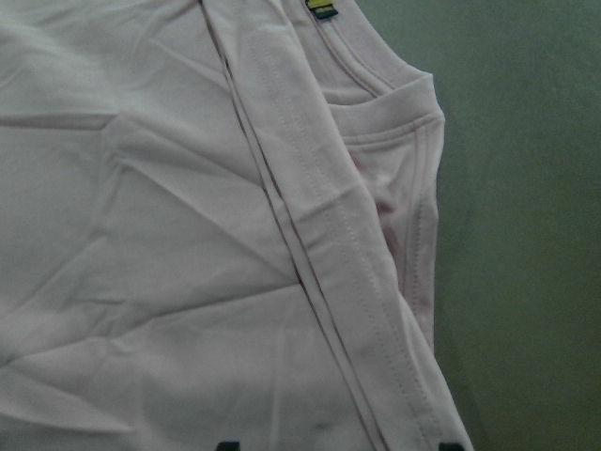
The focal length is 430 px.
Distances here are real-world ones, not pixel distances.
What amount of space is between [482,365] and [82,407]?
149 millimetres

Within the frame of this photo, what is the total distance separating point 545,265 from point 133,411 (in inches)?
6.62

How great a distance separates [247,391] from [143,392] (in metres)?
0.039

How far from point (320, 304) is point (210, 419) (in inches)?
2.28

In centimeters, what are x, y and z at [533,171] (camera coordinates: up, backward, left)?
(2.3, -18.6, -10.0)

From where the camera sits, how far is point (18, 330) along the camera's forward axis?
0.168 metres

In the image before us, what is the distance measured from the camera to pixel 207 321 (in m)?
0.168

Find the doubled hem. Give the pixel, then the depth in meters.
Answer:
(310, 234), 0.177 meters

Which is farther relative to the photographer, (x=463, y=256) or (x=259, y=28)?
(x=259, y=28)

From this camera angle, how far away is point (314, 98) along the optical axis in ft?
0.626

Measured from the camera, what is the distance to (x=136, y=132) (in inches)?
7.52

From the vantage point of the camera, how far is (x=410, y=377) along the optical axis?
16.2 cm

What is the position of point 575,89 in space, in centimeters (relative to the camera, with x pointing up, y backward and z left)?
(6.1, -19.8, -12.5)

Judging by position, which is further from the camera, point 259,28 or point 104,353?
point 259,28

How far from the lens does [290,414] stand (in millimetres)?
158

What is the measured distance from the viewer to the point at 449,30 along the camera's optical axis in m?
0.208

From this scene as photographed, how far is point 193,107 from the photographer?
0.194 m

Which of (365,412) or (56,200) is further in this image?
(56,200)
